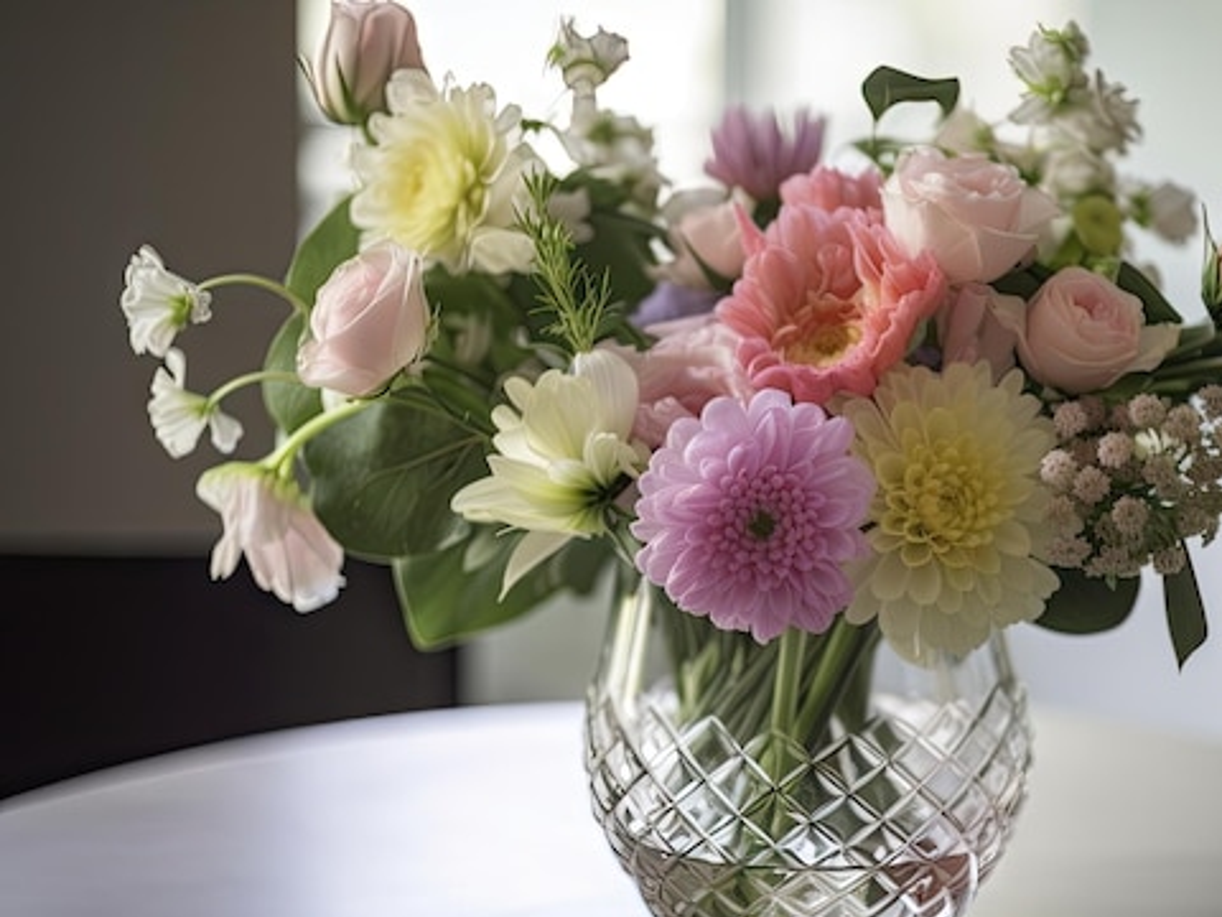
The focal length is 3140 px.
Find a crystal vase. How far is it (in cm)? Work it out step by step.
Location: (800, 785)
Opposite edges: (586, 734), (1009, 831)
Size in pixels = √((1009 − 586)² + (831 − 734)²) = 434 px
True size ≈ 15.6 cm
Distance from the camera = focal length × true size ÷ size in pixels = 3140 × 15.6 ÷ 434 = 112.9 cm
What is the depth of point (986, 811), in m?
1.15
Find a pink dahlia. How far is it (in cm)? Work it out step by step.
Location: (754, 515)
Opposite edges: (737, 630), (775, 390)
Size in pixels = √((775 − 737)² + (630 − 390)²) = 243 px
True size ≈ 7.7 cm
Distance from the camera = focal length × true size ÷ size in pixels = 3140 × 7.7 ÷ 243 = 99.5 cm
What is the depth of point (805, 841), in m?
1.11
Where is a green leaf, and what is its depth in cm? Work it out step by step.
Location: (479, 584)
Opposite edges: (400, 602), (612, 556)
Size in pixels = √((612 − 400)² + (602 − 556)²) = 217 px
True size ≈ 8.8 cm
Distance from the camera = focal length × true size ÷ size in pixels = 3140 × 8.8 ÷ 217 = 127.3 cm
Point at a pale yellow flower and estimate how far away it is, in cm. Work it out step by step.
Location: (950, 508)
Opposite edges: (948, 650), (955, 365)
Size in pixels = √((955 − 948)² + (650 − 365)²) = 285 px
True size ≈ 9.4 cm
Distance from the camera = focal length × true size ÷ size in pixels = 3140 × 9.4 ÷ 285 = 103.6 cm
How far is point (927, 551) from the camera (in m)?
1.03
